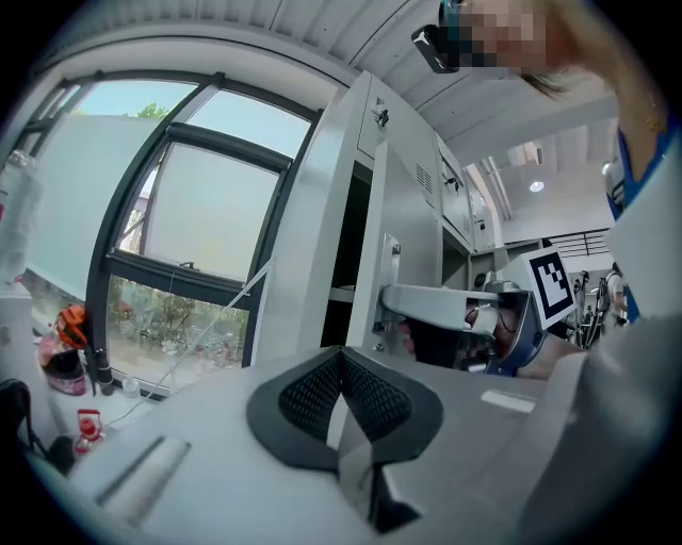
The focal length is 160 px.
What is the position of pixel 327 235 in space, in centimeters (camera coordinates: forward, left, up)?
(20.7, 1.7, 4.4)

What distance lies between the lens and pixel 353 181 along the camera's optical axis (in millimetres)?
287

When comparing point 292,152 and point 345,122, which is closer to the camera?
point 345,122

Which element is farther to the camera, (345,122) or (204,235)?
(204,235)

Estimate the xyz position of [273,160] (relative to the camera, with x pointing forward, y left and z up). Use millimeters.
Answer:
(850, 423, 685)

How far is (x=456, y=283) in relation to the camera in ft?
1.780

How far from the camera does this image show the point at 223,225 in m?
0.781

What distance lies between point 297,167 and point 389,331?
110.3 cm

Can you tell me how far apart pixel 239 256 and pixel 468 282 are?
108.0 cm

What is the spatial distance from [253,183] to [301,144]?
0.446m

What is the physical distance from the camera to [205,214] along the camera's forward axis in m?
0.735

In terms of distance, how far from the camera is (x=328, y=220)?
209 mm

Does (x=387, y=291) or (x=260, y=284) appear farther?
(x=260, y=284)

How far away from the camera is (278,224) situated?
0.849 m

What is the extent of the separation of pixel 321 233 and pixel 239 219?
869mm

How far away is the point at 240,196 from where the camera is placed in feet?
2.706

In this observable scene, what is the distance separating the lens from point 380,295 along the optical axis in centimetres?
15.3

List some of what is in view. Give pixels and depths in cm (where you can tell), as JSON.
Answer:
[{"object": "locker", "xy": [312, 246], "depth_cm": 20.6}, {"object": "window", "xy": [192, 212]}]
